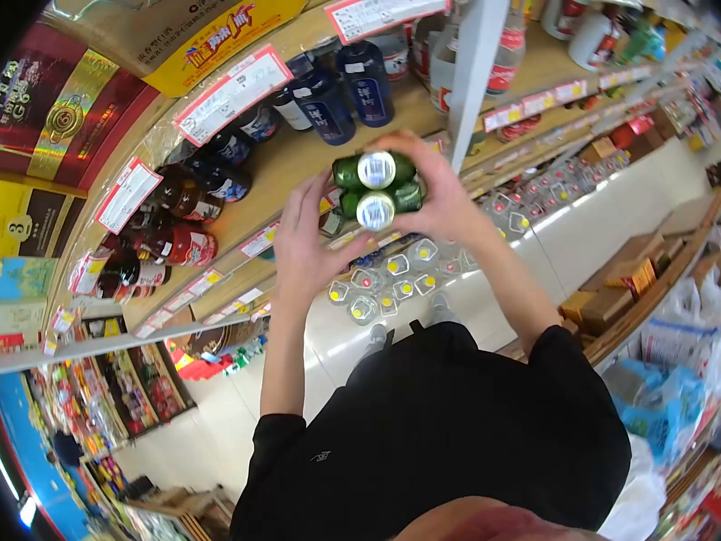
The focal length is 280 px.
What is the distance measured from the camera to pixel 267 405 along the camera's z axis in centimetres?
39.8

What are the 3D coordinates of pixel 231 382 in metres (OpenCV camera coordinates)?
(-0.918, 0.779, 1.695)

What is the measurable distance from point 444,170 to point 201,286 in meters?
0.496

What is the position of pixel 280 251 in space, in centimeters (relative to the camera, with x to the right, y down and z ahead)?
(-10.3, -2.5, 34.9)

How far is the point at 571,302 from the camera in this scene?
1327 mm

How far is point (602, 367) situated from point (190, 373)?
210.3 cm

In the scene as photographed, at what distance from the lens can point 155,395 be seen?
5.902 ft

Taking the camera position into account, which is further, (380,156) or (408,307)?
(408,307)

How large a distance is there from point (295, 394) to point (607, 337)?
1.159 metres

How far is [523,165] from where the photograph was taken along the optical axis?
0.918 metres

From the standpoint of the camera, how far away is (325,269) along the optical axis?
35.3 cm

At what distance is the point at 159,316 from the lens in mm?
524

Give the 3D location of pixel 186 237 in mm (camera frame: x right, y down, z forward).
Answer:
(-287, -56, 393)

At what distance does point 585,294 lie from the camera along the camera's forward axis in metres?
1.260

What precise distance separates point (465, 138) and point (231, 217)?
0.433m

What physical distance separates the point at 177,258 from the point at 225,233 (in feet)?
0.345

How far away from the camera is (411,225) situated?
29.7 centimetres

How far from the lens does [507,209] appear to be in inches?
49.79

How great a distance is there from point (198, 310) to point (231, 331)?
1.006ft
